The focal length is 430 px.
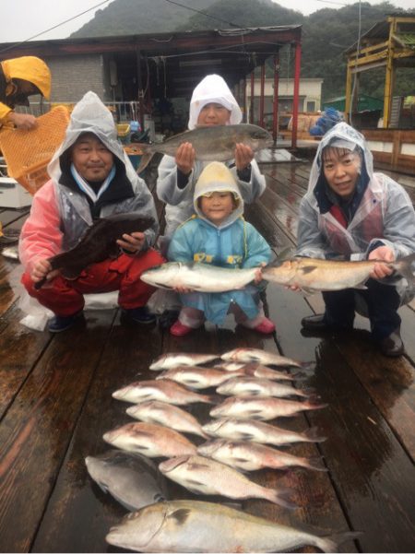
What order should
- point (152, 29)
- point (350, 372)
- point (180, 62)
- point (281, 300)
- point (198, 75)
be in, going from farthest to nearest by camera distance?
point (152, 29) → point (198, 75) → point (180, 62) → point (281, 300) → point (350, 372)

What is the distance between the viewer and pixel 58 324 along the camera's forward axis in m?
3.33

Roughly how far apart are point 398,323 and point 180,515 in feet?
6.64

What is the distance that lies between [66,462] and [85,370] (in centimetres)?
83

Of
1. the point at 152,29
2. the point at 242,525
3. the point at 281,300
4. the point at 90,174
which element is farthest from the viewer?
the point at 152,29

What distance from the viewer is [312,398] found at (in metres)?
2.39

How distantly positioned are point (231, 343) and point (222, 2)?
75.4 meters

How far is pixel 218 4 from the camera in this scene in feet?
207

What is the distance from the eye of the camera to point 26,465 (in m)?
1.98

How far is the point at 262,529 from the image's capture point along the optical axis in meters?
1.54

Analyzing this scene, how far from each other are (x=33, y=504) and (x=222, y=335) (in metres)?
1.75

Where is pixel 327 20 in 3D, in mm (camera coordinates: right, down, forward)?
(17686, -37677, 63000)

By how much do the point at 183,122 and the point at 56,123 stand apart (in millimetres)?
21577

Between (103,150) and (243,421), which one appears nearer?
(243,421)

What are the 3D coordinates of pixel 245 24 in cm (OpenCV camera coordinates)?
(500, -3303, 5603)

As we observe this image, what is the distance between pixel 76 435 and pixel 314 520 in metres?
1.20

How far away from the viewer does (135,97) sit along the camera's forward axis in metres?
24.0

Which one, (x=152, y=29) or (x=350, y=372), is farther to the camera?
(x=152, y=29)

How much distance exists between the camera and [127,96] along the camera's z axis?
2277 cm

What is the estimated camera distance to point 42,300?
10.4 ft

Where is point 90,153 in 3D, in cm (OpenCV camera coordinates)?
(-84, -89, 310)

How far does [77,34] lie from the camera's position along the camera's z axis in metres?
68.6

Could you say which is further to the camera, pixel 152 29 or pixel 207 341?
pixel 152 29
